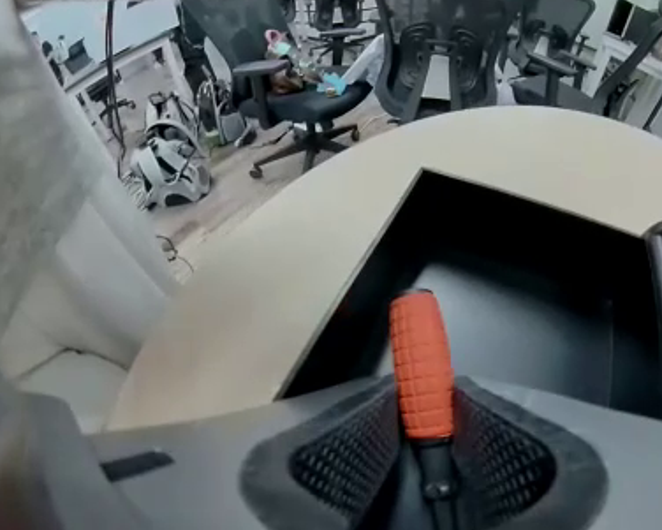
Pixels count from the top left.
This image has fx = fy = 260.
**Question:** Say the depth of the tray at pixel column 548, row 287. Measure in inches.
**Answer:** 4.7 inches

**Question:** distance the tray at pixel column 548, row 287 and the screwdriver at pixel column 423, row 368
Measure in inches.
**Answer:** 3.8 inches

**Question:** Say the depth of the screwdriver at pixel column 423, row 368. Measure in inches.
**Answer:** 3.8 inches

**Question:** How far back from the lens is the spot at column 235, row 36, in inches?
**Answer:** 35.9 inches

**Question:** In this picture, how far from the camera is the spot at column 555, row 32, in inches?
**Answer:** 37.1 inches

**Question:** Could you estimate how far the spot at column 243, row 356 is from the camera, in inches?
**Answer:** 5.9 inches

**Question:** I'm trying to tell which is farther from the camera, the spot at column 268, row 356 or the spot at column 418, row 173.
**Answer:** the spot at column 268, row 356

